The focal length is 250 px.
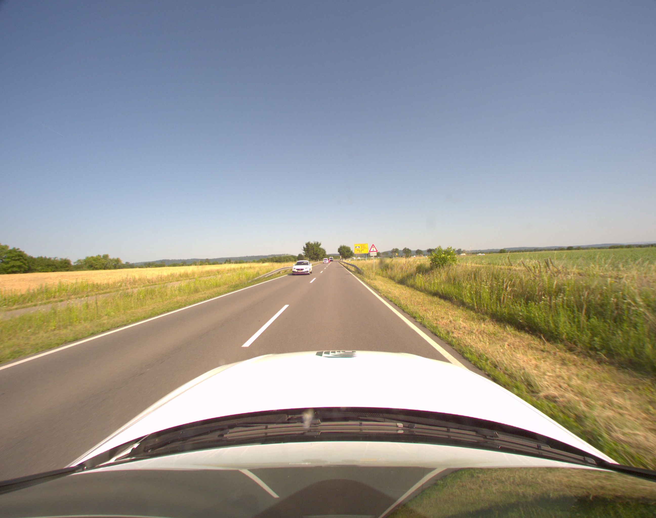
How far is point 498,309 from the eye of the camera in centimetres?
640

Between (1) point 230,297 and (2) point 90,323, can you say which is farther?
(1) point 230,297

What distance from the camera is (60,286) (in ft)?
40.7

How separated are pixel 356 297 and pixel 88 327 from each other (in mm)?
7987

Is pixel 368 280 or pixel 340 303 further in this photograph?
pixel 368 280

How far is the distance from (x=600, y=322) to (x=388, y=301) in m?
5.14

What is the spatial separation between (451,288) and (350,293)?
13.2ft

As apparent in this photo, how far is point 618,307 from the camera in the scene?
452 centimetres

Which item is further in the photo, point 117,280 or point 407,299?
point 117,280

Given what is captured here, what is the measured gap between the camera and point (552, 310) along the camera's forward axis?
201 inches

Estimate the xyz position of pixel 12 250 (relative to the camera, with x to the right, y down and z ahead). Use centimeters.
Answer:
(-10240, -212, 7848)

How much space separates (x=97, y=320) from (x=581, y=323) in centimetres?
1170

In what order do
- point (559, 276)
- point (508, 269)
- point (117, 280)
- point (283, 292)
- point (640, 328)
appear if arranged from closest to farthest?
point (640, 328) < point (559, 276) < point (508, 269) < point (283, 292) < point (117, 280)

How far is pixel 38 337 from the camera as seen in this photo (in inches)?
211

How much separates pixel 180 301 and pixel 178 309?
181 centimetres

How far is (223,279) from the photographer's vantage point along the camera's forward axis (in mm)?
18145

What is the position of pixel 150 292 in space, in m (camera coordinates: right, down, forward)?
(-8.72, 1.66, 11.75)

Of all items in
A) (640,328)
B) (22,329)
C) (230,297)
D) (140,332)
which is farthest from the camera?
(230,297)

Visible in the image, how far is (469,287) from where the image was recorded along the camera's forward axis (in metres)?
8.91

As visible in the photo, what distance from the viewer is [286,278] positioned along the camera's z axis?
21.1 m

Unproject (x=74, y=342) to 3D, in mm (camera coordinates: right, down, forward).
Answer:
(-5143, 1671, 4885)

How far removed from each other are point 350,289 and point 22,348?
10327 millimetres

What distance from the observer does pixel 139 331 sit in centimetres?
551
